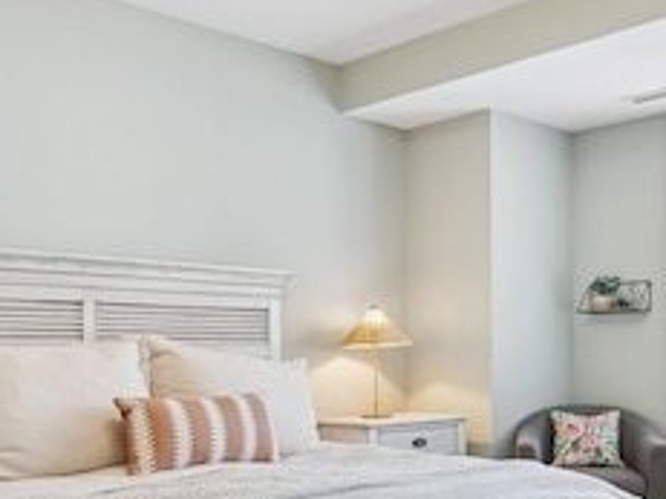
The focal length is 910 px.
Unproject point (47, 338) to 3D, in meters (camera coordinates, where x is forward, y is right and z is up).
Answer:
(3.90, -1.16, -0.38)

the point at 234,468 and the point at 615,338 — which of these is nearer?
the point at 234,468

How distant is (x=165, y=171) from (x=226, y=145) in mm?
373

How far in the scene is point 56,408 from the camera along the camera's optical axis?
3.12 meters

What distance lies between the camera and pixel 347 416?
4.91 meters

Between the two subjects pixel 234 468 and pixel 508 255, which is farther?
pixel 508 255

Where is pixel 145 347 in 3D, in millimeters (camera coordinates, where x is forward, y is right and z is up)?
(3852, -757, -415)

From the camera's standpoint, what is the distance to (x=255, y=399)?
339 centimetres

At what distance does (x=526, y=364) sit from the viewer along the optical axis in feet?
16.4

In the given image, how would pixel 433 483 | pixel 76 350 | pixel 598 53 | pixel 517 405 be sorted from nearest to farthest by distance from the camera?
pixel 433 483, pixel 76 350, pixel 598 53, pixel 517 405

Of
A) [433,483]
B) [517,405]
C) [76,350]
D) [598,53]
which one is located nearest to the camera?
[433,483]

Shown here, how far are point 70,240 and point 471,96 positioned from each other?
2.09m

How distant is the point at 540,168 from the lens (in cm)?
525

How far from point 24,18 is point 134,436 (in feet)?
6.54

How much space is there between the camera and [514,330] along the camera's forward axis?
195 inches

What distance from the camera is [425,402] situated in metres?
5.15

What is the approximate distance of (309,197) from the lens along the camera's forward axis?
5.01 m

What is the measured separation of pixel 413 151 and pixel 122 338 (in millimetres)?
2179

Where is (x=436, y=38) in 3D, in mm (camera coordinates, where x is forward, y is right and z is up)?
(4637, 530, 1026)

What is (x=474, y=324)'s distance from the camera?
4924mm

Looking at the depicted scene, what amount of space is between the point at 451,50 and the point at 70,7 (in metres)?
1.73

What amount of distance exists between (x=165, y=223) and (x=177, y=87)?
653 mm

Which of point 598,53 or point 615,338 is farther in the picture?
point 615,338
